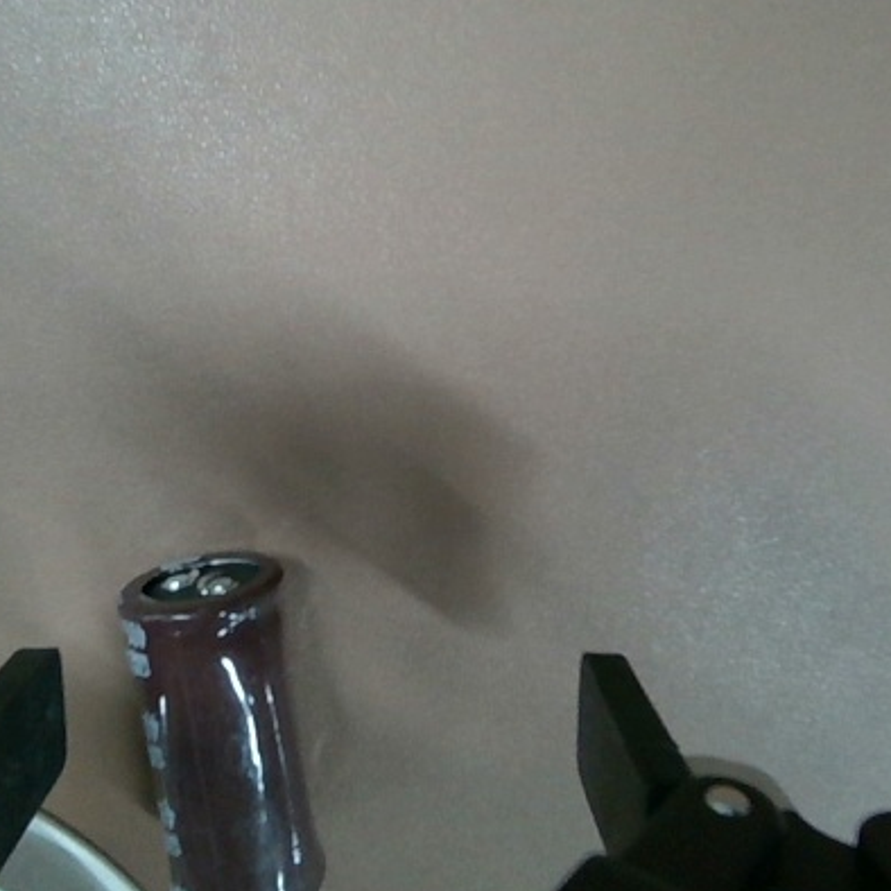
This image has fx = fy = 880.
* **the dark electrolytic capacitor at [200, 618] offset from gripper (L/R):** 19 millimetres to the left.
